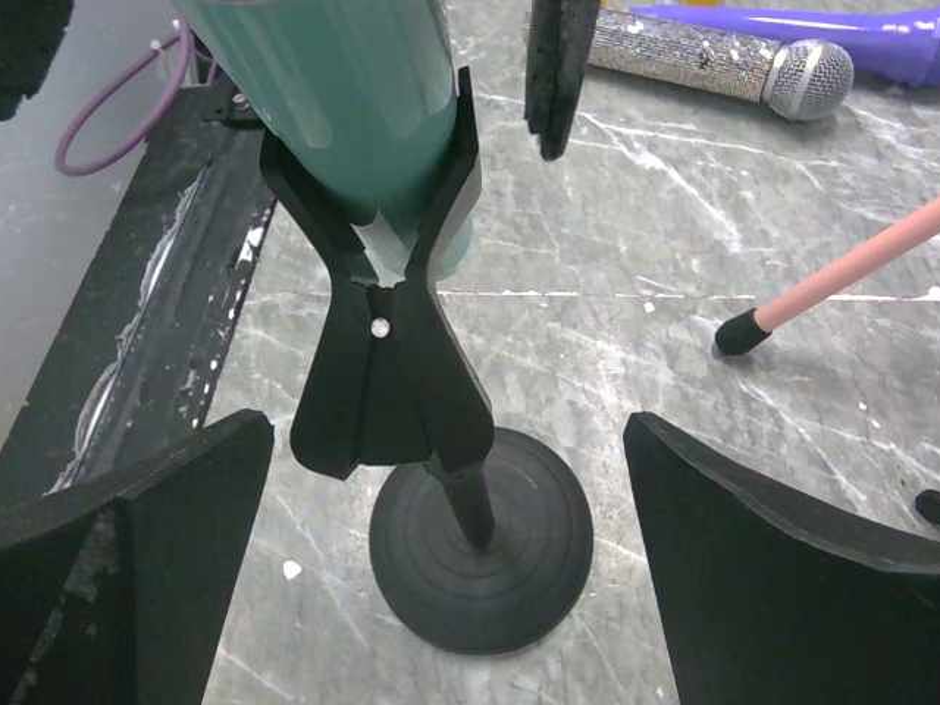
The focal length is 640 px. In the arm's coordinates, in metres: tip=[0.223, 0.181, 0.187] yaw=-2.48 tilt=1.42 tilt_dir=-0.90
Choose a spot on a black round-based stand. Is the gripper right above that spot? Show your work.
Black round-based stand: pixel (479, 601)
Where the gripper would land: (442, 429)
Offset right in the image ≈ -0.011 m (measured parallel to the ground, though from here the point appears right of the landing spot)
Offset up in the image ≈ -0.007 m
Image right, in the arm's axes = (cos(yaw), sin(yaw)) = (cos(-2.48), sin(-2.48)) = (-0.789, -0.614)
Image up, in the arm's axes = (-sin(yaw), cos(yaw)) = (0.614, -0.789)
Move = offset right × image right + offset up × image up = -0.011 × (-0.789, -0.614) + (-0.007) × (0.614, -0.789) = (0.004, 0.012) m
New position = tip + move = (0.223, 0.181) + (0.004, 0.012) = (0.227, 0.193) m
Distance to move = √(0.004² + 0.012²) = 0.013 m
Lined up (within 0.02 m)? 0.013 < 0.02, so yes
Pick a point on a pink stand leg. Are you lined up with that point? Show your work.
Pink stand leg: pixel (751, 322)
Where the gripper would land: (442, 429)
Offset right in the image ≈ 0.136 m
Offset up in the image ≈ 0.125 m
Image right, in the arm's axes = (cos(yaw), sin(yaw)) = (cos(-2.48), sin(-2.48)) = (-0.789, -0.614)
Image up, in the arm's axes = (-sin(yaw), cos(yaw)) = (0.614, -0.789)
Move = offset right × image right + offset up × image up = 0.136 × (-0.789, -0.614) + 0.125 × (0.614, -0.789) = (-0.031, -0.182) m
New position = tip + move = (0.223, 0.181) + (-0.031, -0.182) = (0.192, -0.001) m
Distance to move = √((-0.031)² + (-0.182)²) = 0.185 m
Lined up (within 0.02 m)? 0.185 ≥ 0.02, so no
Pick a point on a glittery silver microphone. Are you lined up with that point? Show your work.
Glittery silver microphone: pixel (795, 77)
Where the gripper would land: (442, 429)
Offset right in the image ≈ 0.201 m
Offset up in the image ≈ 0.299 m
Image right, in the arm's axes = (cos(yaw), sin(yaw)) = (cos(-2.48), sin(-2.48)) = (-0.789, -0.614)
Image up, in the arm's axes = (-sin(yaw), cos(yaw)) = (0.614, -0.789)
Move = offset right × image right + offset up × image up = 0.201 × (-0.789, -0.614) + 0.299 × (0.614, -0.789) = (0.025, -0.359) m
New position = tip + move = (0.223, 0.181) + (0.025, -0.359) = (0.248, -0.178) m
Distance to move = √(0.025² + (-0.359)²) = 0.360 m
Lined up (within 0.02 m)? 0.360 ≥ 0.02, so no
